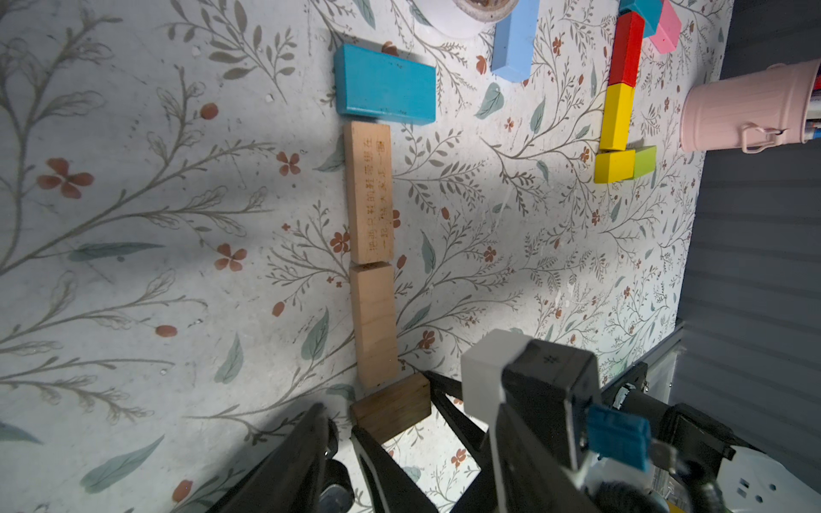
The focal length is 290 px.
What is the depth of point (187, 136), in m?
0.13
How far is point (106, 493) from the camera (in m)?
0.13
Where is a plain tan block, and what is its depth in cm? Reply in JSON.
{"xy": [376, 324], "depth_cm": 18.3}
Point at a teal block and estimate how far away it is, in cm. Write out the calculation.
Position in the image: (383, 85)
Edges: (335, 78), (436, 91)
Size in the image = √((436 − 335)² + (91 − 78)²) = 102 px
True size ≈ 6.0 cm
Depth = focal length × true size ÷ size in the image = 290 × 6.0 ÷ 102 = 17.1 cm
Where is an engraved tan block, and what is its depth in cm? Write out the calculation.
Position in the image: (369, 193)
Edges: (347, 193), (392, 191)
Size in the image = √((392 − 347)² + (193 − 191)²) = 45 px
True size ≈ 2.7 cm
Depth = focal length × true size ÷ size in the image = 290 × 2.7 ÷ 45 = 17.4 cm
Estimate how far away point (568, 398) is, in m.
0.09
